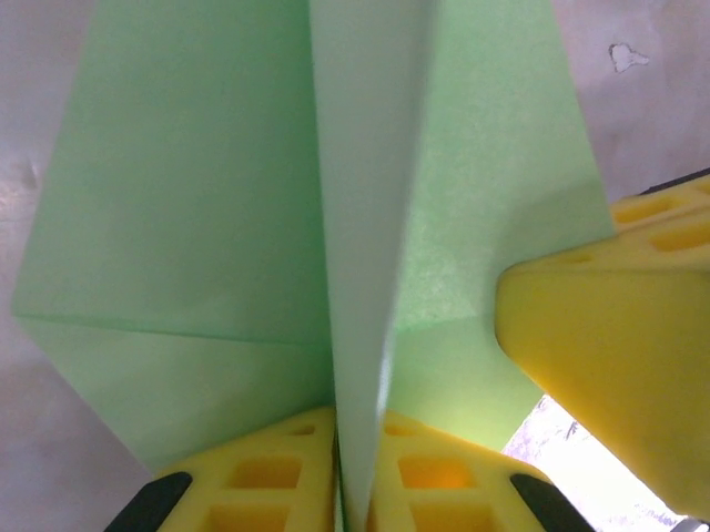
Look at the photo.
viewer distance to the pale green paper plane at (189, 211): 7cm.
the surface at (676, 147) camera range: 13cm.
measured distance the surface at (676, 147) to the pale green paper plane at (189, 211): 14cm.
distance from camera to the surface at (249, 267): 8cm.
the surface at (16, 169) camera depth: 6cm.
